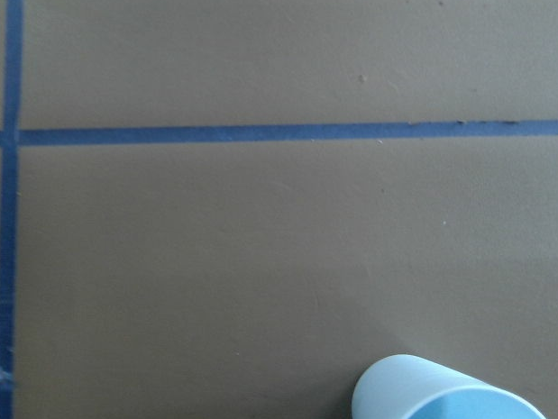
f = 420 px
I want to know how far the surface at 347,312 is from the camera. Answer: It's about 24.5 centimetres away.
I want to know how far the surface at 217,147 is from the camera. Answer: It's about 25.2 centimetres away.
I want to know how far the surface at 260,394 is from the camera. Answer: It's about 23.9 centimetres away.
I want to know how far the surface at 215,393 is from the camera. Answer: It's about 23.7 centimetres away.
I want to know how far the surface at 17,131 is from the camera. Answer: It's about 24.7 centimetres away.
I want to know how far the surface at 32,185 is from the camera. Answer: It's about 24.5 centimetres away.
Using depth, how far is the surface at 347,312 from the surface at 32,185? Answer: The distance is about 19.8 centimetres.
